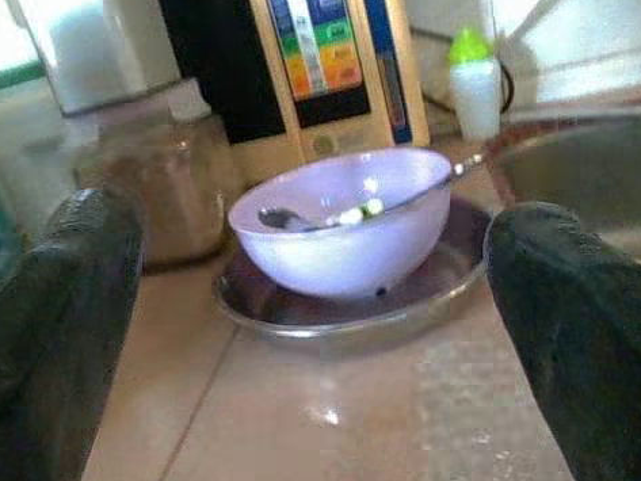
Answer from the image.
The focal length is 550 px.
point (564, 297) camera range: 79 millimetres.
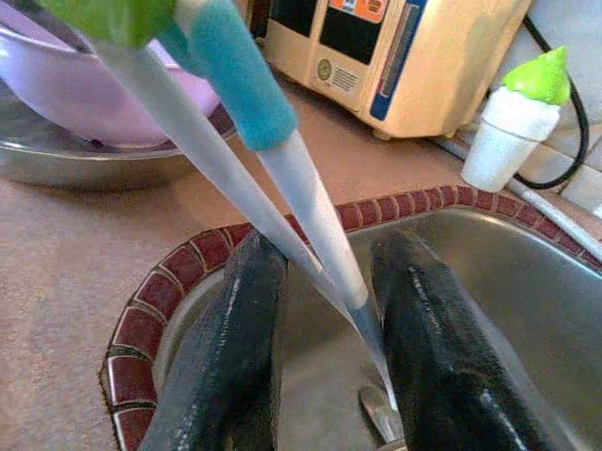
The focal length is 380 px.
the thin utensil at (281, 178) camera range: 67 millimetres.
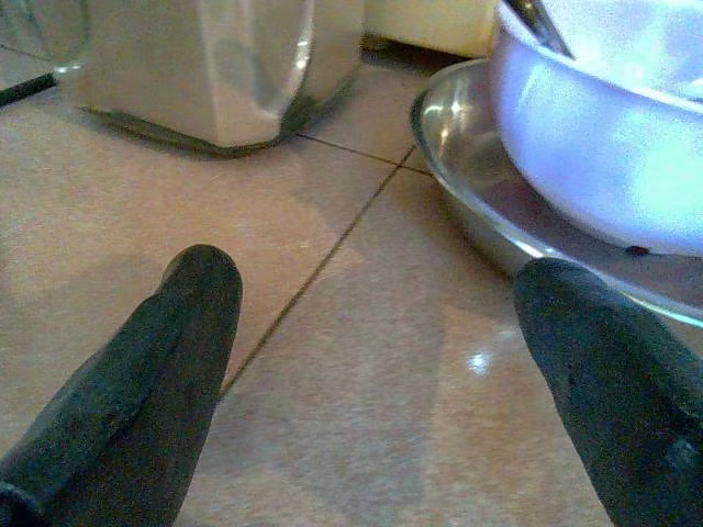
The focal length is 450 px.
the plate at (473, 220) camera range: 138 millimetres.
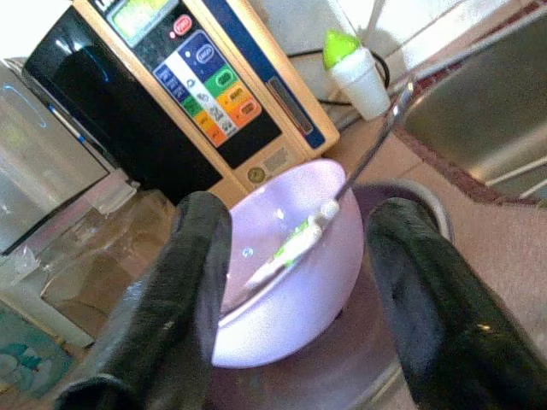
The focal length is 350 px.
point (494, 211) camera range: 190 millimetres.
